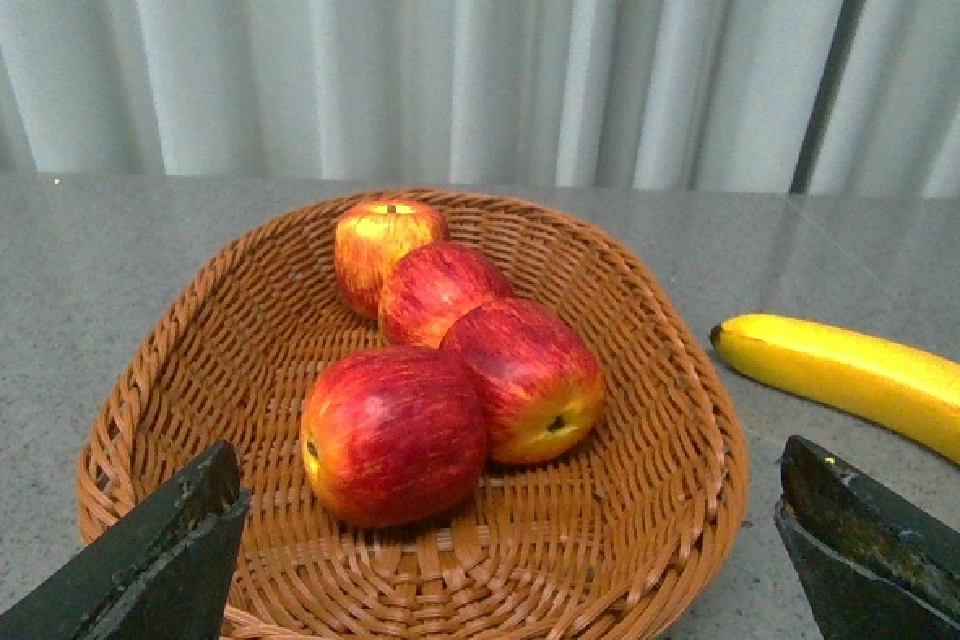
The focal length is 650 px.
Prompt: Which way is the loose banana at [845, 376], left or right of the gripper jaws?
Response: right

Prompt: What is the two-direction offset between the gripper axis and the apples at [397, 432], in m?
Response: left: 0.024; down: 0.082

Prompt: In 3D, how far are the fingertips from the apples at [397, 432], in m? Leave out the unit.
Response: 0.131

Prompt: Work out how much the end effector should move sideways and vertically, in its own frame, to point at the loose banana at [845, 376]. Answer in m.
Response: right: 0.201; down: 0.125

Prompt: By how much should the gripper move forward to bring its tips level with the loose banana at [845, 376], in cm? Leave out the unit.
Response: 19.3

